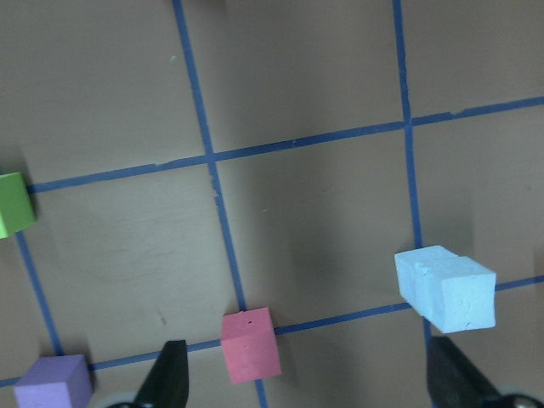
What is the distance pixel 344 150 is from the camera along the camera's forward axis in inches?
18.64

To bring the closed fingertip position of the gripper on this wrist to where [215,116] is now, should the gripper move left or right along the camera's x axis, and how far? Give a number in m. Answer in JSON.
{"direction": "left", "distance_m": 0.080}

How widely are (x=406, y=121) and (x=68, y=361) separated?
1.670ft

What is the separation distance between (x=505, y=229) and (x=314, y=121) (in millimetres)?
289

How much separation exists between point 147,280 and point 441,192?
1.255 feet

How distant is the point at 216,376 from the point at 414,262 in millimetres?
297

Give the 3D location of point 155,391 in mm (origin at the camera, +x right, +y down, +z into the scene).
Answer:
(-34, 53, 112)

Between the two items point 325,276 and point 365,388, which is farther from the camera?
point 365,388

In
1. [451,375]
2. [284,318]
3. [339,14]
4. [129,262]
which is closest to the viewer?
[451,375]

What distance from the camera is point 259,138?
0.462 metres

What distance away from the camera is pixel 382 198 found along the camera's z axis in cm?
49.0

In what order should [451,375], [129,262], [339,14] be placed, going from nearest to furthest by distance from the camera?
1. [451,375]
2. [339,14]
3. [129,262]

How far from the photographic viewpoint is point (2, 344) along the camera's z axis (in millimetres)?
493

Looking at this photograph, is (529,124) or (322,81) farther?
(529,124)

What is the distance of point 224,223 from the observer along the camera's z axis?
48.1 centimetres

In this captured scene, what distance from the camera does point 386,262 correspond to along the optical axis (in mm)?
509

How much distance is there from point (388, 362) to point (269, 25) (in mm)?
457

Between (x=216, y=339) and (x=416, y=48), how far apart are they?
17.07 inches

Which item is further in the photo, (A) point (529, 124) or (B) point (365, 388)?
(B) point (365, 388)

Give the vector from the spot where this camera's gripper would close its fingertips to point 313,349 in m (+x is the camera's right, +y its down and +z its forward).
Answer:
(0.040, 0.135, 0.367)

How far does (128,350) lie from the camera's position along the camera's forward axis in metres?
0.507

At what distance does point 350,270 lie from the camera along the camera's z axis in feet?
1.664

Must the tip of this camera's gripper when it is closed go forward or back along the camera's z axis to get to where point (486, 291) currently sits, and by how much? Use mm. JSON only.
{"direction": "forward", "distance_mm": 238}

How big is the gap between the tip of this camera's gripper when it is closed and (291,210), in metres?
0.328

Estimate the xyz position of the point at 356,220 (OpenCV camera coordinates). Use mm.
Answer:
(103, 19, 494)

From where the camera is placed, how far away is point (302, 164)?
47.3cm

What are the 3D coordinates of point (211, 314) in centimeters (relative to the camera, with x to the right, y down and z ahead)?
(-8.1, 13.9, 50.5)
